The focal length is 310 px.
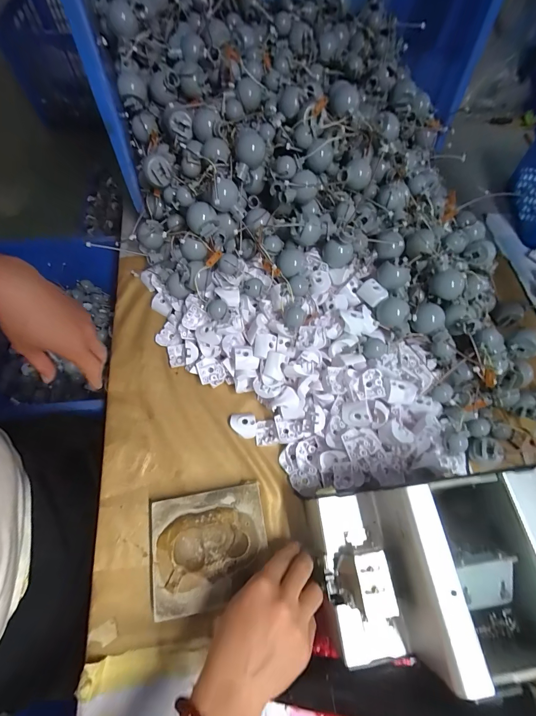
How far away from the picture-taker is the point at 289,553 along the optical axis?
0.300 meters

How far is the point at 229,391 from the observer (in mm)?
417

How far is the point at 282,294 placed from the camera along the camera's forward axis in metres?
0.383

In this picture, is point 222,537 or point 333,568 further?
point 222,537

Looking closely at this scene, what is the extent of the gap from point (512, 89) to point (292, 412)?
123.6cm

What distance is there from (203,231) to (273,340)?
0.162 meters

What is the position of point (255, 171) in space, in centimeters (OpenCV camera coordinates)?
(-1.7, -25.4, 42.2)

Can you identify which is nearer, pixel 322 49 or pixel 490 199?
pixel 322 49

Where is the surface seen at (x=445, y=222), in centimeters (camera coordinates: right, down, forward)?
(25.7, -19.5, 44.8)

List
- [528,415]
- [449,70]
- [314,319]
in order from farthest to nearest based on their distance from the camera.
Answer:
[449,70] > [528,415] > [314,319]

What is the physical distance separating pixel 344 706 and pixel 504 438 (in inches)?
12.87

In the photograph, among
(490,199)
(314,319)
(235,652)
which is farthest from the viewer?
(490,199)

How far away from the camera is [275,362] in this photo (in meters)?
0.366

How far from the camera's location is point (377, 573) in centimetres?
25.3

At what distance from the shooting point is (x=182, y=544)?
323 mm

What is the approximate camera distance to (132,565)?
0.330m

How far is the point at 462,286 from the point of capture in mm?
378

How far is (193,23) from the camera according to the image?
1.927 feet

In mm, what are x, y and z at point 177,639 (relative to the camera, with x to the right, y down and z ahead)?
(-89, 274, 303)

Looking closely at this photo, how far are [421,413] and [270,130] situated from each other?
0.442 meters

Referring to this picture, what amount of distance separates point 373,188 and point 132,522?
1.719ft

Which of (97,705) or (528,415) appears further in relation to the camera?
(528,415)

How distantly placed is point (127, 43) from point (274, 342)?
52.6 centimetres
